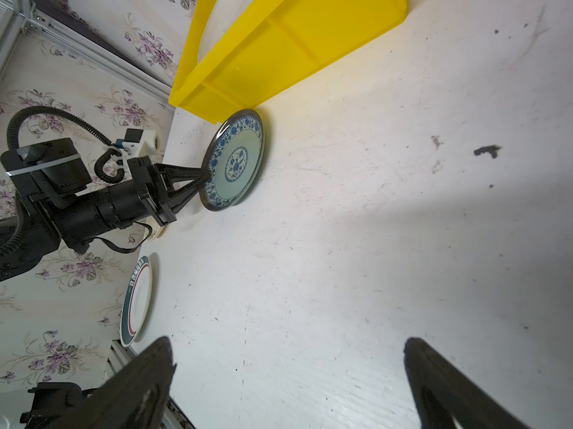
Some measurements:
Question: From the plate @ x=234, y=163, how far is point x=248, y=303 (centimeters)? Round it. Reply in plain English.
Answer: Going straight from the plate @ x=234, y=163 to point x=248, y=303 covers 20 cm.

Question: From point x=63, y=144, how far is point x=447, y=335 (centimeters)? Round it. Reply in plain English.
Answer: Going straight from point x=63, y=144 to point x=447, y=335 covers 43 cm.

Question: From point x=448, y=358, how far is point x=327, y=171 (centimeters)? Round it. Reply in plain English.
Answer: Going straight from point x=448, y=358 to point x=327, y=171 covers 16 cm.

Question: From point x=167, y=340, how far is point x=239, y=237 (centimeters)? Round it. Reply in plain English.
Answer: Going straight from point x=167, y=340 to point x=239, y=237 covers 23 cm.

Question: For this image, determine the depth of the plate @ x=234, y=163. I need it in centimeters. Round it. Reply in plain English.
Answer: The estimated depth of the plate @ x=234, y=163 from the camera is 37 cm.

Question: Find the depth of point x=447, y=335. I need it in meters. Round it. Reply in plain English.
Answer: Point x=447, y=335 has a depth from the camera of 0.14 m.

